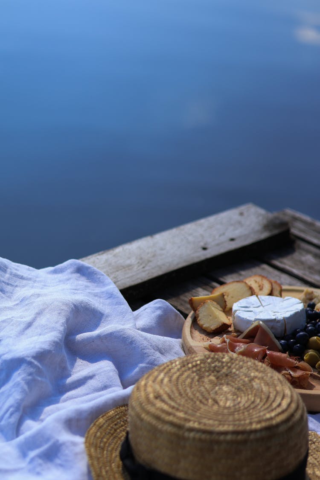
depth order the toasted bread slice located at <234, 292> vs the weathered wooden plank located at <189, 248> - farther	weathered wooden plank
